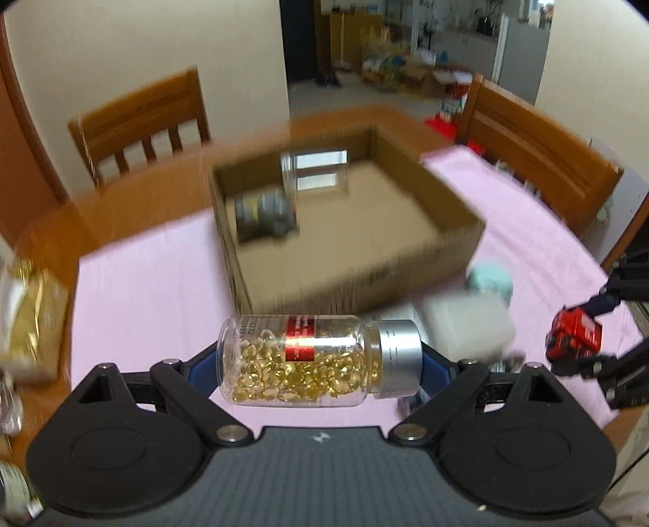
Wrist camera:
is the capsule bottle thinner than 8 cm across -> Yep
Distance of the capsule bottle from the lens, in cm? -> 11.8 cm
